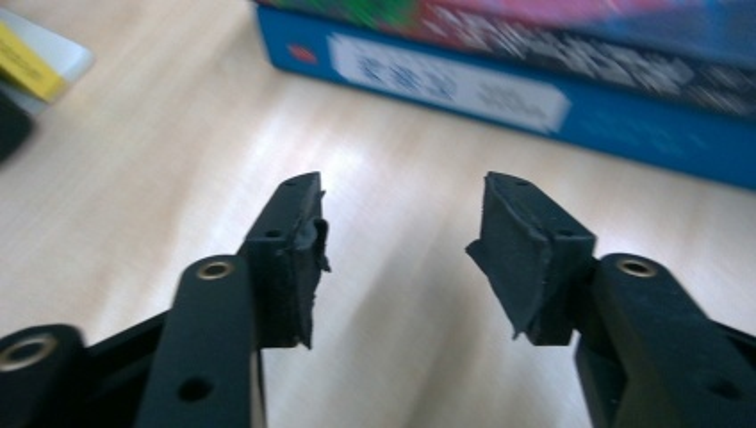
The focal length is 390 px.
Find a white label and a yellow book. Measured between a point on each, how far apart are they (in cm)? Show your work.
White label: at (507, 98), depth: about 13.1 cm
Yellow book: at (24, 68), depth: about 17.2 cm
Difference across the image: about 20.3 cm
Depth difference = 17.2 - 13.1 = 4.1 cm
Distance = sqrt(difference across the image^2 + depth difference^2) = sqrt(20.3^2 + 4.1^2) = 20.7 cm
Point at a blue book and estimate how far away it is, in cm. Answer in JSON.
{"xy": [690, 139], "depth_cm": 11.5}
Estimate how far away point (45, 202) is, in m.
0.157
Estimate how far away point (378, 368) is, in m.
0.114
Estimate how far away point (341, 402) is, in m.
0.112
